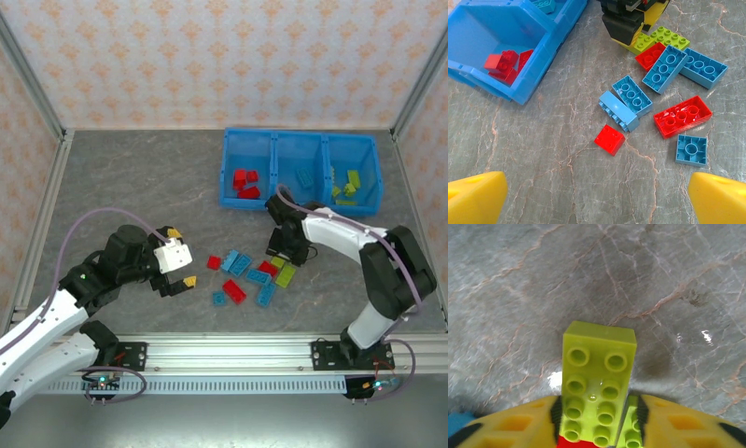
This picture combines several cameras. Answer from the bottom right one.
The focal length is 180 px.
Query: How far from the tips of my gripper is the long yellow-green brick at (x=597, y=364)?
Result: about 2.6 cm
